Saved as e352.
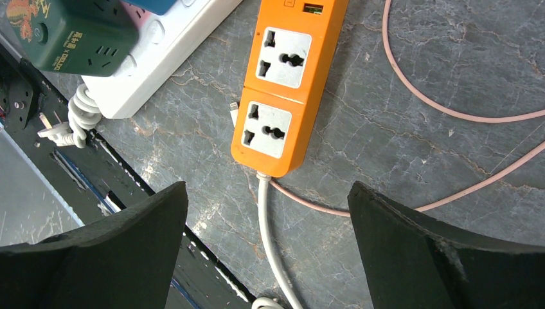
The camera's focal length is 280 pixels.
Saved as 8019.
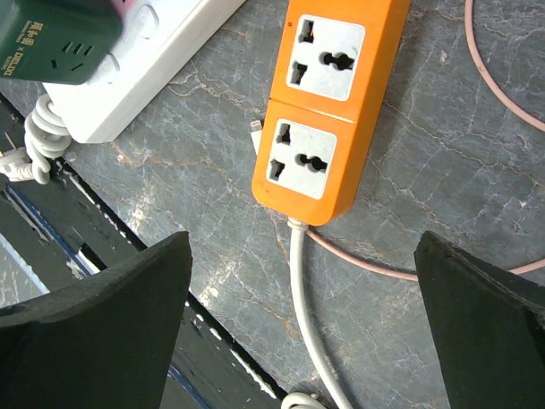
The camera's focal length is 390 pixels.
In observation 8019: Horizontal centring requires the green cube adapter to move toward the right.
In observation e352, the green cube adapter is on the left.
